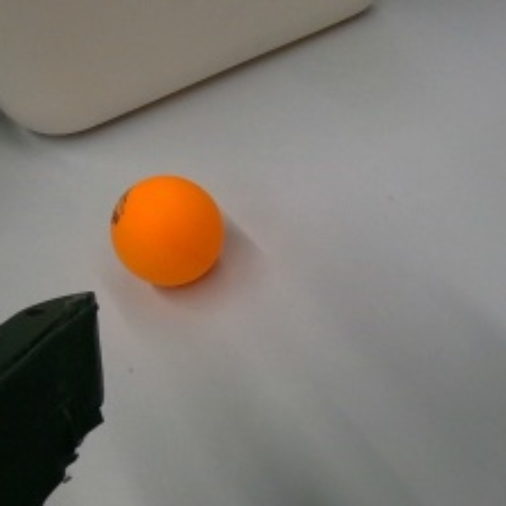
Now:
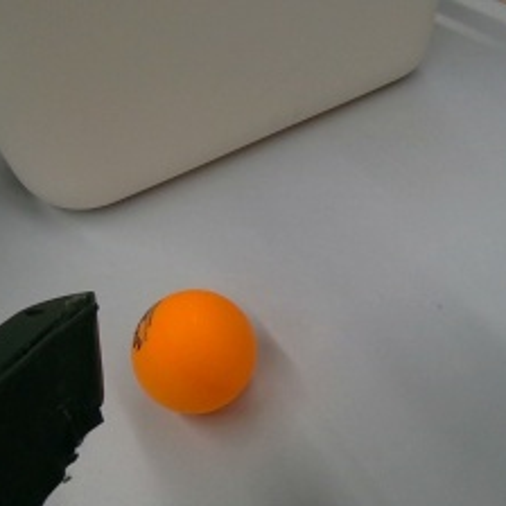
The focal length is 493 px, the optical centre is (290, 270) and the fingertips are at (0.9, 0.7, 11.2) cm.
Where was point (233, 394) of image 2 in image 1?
[204, 268]
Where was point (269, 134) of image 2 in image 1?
[238, 63]
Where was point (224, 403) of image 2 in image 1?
[195, 276]
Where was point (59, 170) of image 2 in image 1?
[38, 91]
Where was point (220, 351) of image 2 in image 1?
[190, 229]
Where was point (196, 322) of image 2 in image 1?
[168, 203]
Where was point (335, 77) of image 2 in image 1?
[295, 8]
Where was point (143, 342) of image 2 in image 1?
[120, 217]
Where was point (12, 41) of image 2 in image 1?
out of view
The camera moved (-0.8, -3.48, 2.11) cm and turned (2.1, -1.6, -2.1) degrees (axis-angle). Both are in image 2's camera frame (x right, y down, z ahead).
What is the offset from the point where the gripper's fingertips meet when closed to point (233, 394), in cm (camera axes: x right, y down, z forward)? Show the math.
In image 1: (204, 268)
Lens distortion: small
Corrected for the turn = (204, 268) rotated by (-2.1, 1.6, 2.1) degrees = (218, 283)
Shift in y = 283 - 394 = -111 px
Pixels from centre = 283 - 270 = 13 px
Depth = (focal length · move down - pixels from centre · move ahead) / shift = (493 · (-3.48) - 13 · 2.11) / (-111) = (-1715.64 - 27.43) / (-111) = -1743.07 / (-111) = 15.7 cm
Right of the camera = (x - centre x) · depth / focal length = (233 - 290) · 15.7 / 493 = -1.8 cm
Down from the camera = (y - centre y) · depth / focal length = (394 - 270) · 15.7 / 493 = 3.9 cm
From the fingertips = (right, down, depth) - fingertips = (-1.8, 3.9, 15.7) - (0.9, 0.7, 11.2) = (-2.7, 3.2, 4.5) cm
Between the fingers? no
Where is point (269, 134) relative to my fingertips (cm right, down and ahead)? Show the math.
In image 1: (238, 63)
Lens distortion: small
Corrected for the turn = (238, 63) rotated by (-2.1, 1.6, 2.1) degrees = (260, 83)
Shift in y = 83 - 134 = -51 px
Pixels from centre = 83 - 270 = -187 px
Depth = (focal length · move down - pixels from centre · move ahead) / shift = (493 · (-3.48) - (-187) · 2.11) / (-51) = (-1715.64 - (-394.57)) / (-51) = -1321.07 / (-51) = 25.9 cm
Right of the camera = (x - centre x) · depth / focal length = (269 - 290) · 25.9 / 493 = -1.1 cm
Down from the camera = (y - centre y) · depth / focal length = (134 - 270) · 25.9 / 493 = -7.1 cm
From the fingertips = (right, down, depth) - fingertips = (-1.1, -7.1, 25.9) - (0.9, 0.7, 11.2) = (-2.0, -7.8, 14.7) cm
Between the fingers? no
